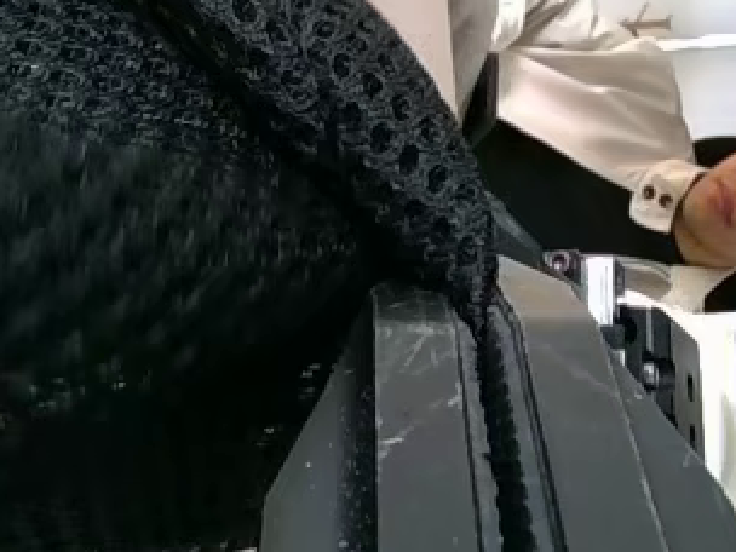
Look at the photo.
(1) Quick one: depth of the person at (647,131)?
Solution: From where the picture was taken, the person at (647,131) is about 106.1cm away.
(2) Quick one: depth of the point at (13,301)?
Solution: From where the picture was taken, the point at (13,301) is about 7.4cm away.
(3) Quick one: depth of the point at (110,107)?
Solution: From where the picture was taken, the point at (110,107) is about 8.2cm away.
(4) Quick one: depth of the point at (139,495)?
Solution: From where the picture was taken, the point at (139,495) is about 9.3cm away.
(5) Quick one: depth of the point at (608,93)?
Solution: From where the picture was taken, the point at (608,93) is about 104.5cm away.
